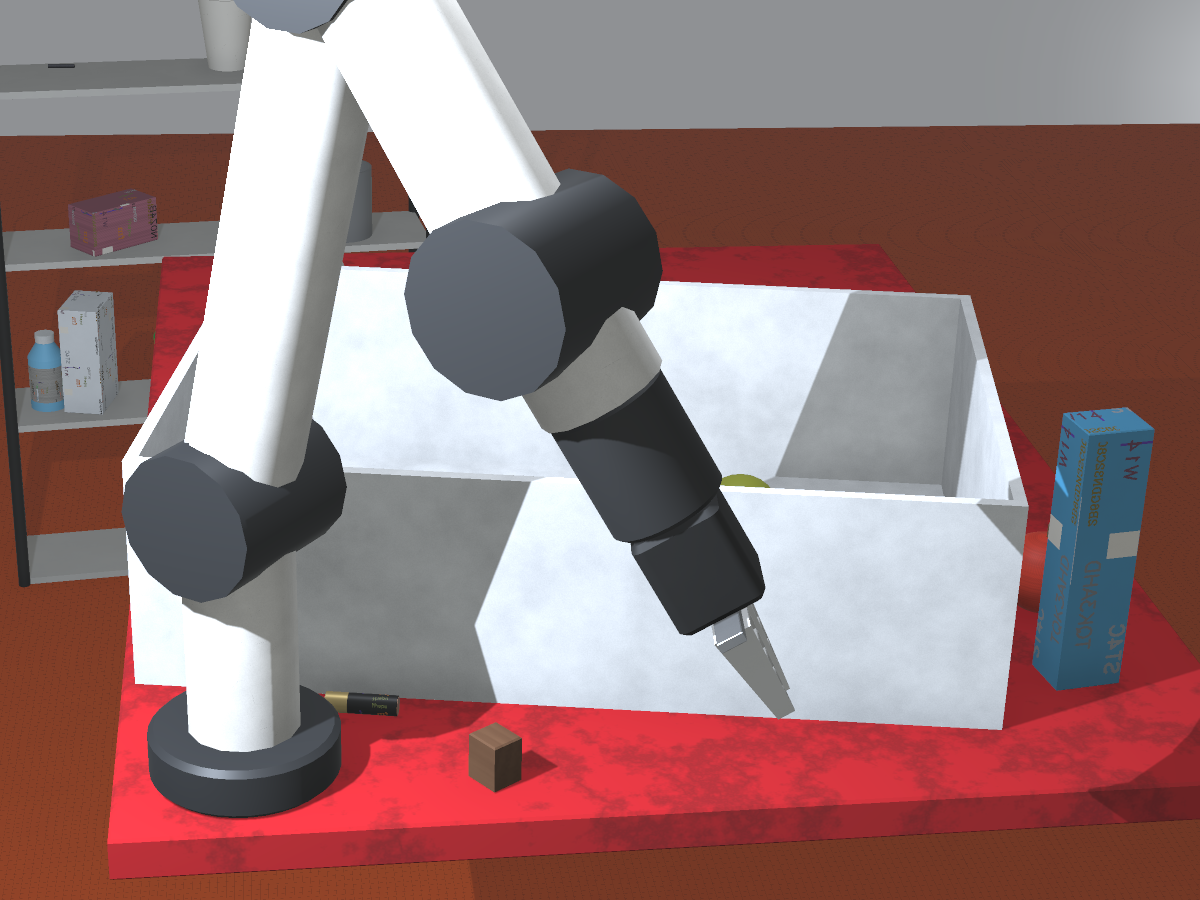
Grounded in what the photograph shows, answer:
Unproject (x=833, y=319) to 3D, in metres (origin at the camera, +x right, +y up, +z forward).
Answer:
(0.191, 0.107, 1.867)

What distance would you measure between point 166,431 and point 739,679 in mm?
437

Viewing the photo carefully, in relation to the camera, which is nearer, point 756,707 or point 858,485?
point 756,707

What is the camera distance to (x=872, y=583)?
5.008 feet

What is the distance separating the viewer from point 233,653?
141.7 centimetres

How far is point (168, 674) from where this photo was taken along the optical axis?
5.195 ft

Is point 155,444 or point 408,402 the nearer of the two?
point 155,444

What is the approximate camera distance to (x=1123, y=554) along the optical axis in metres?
1.58

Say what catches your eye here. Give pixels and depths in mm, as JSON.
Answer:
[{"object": "box", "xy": [1092, 547], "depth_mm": 1575}, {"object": "battery", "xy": [364, 703], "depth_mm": 1552}]

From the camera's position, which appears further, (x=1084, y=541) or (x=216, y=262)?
(x=1084, y=541)

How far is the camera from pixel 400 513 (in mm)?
1523

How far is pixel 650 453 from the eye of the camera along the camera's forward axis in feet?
3.87

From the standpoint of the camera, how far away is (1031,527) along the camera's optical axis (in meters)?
1.86

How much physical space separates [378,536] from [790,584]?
10.94 inches

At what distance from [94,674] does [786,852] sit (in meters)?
1.10

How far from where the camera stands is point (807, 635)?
1545mm

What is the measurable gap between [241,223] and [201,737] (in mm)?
355

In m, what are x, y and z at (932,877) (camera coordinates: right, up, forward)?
(0.441, -0.568, 3.033)
